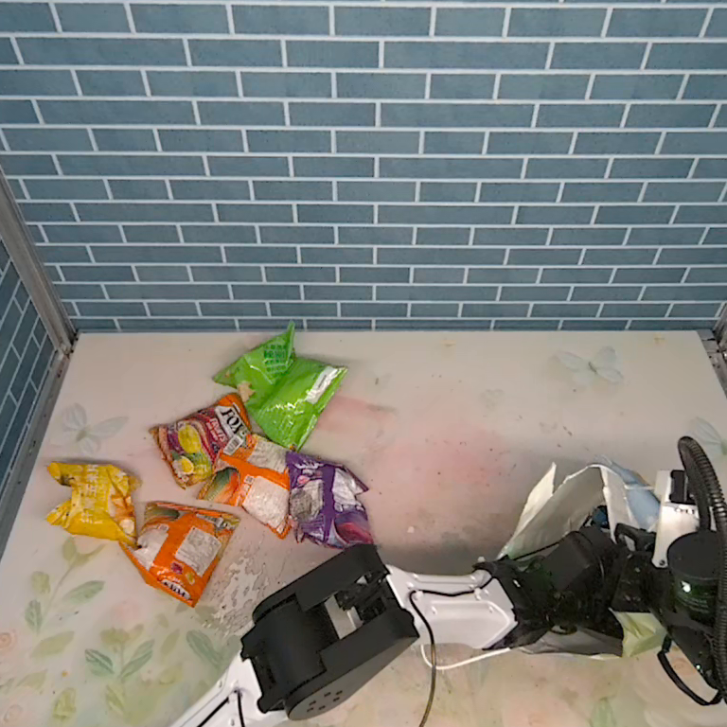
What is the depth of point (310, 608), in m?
0.574
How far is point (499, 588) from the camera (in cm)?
70.9
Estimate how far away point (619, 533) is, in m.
0.738
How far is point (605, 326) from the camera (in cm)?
130.6
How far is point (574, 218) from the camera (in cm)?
110.2
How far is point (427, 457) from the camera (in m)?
1.086
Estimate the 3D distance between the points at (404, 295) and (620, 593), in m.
0.704
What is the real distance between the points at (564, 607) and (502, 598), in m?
0.117
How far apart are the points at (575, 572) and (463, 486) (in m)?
0.341
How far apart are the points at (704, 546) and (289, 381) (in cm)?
66.6
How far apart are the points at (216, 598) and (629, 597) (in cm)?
53.2
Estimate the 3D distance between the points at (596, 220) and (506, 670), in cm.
69.4
